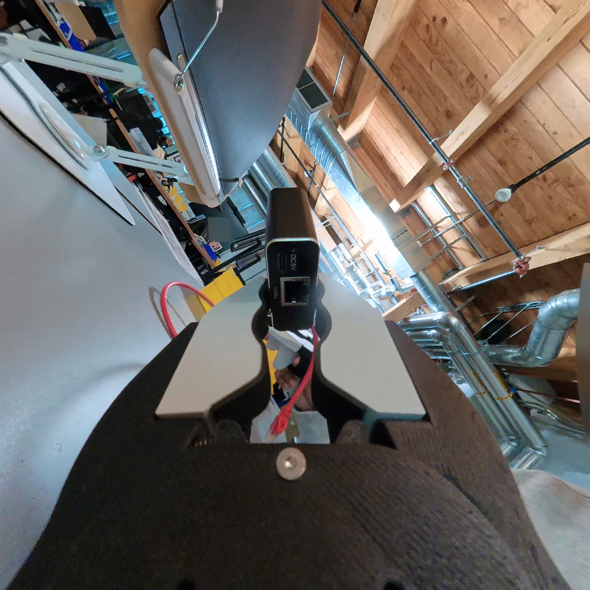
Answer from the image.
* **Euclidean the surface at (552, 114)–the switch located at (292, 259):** 2.92 metres.
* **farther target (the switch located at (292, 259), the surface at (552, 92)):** The surface at (552, 92).
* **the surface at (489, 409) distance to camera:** 2.69 metres.
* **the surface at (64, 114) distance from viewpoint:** 0.40 metres.
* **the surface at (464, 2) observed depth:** 1.93 metres.
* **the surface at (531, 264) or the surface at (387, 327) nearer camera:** The surface at (387, 327).
